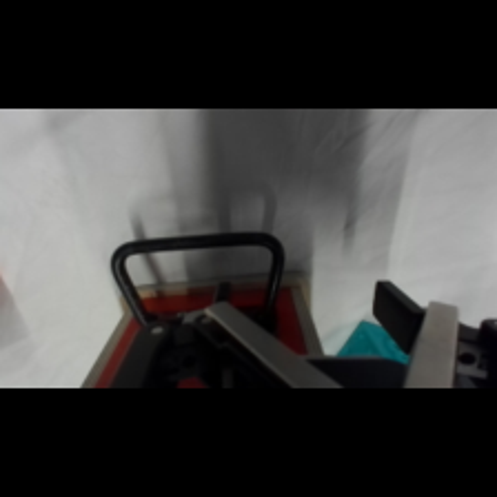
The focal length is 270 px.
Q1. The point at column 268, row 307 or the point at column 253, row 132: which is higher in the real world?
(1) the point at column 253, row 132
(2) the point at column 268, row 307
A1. (2)

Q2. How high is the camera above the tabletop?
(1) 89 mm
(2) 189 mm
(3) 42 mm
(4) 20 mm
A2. (2)

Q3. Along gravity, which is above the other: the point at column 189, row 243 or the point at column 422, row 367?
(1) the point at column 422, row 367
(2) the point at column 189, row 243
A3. (1)

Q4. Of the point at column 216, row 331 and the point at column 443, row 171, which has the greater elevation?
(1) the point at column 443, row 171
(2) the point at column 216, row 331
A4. (2)

